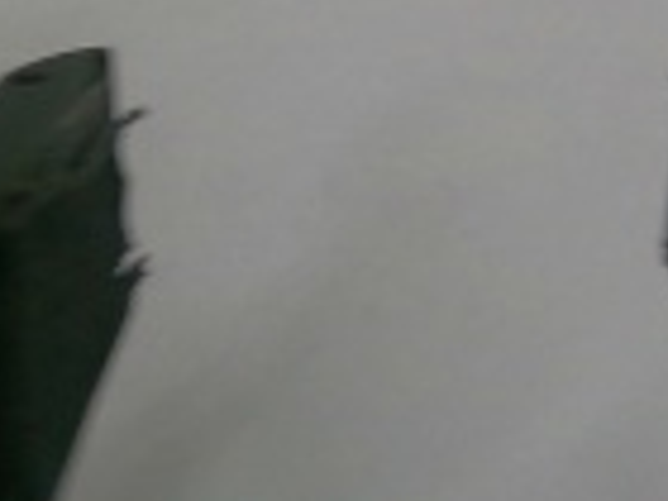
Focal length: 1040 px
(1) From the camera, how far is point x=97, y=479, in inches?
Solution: 5.5in.
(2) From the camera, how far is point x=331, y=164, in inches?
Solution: 6.7in.
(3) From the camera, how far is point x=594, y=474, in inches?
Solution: 6.0in.
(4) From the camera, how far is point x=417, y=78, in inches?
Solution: 7.2in.
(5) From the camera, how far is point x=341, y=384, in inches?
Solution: 6.0in.
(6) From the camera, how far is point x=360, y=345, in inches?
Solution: 6.1in.
